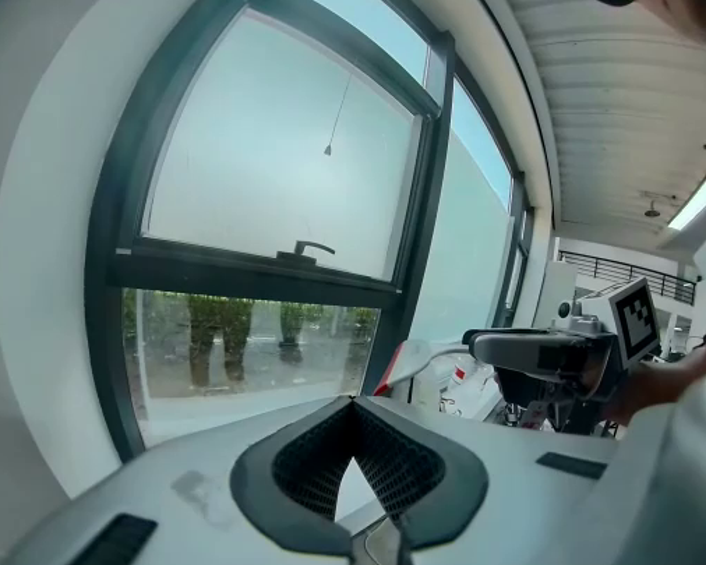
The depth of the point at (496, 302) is 194.0 cm.
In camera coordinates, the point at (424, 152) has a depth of 77.8 cm.
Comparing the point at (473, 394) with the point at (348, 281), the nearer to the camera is the point at (348, 281).
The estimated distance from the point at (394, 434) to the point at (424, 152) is 96.8 cm.
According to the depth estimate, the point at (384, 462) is 7.3 cm from the camera.
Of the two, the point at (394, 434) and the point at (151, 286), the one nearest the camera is the point at (394, 434).
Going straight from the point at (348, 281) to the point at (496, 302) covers 197.7 cm.
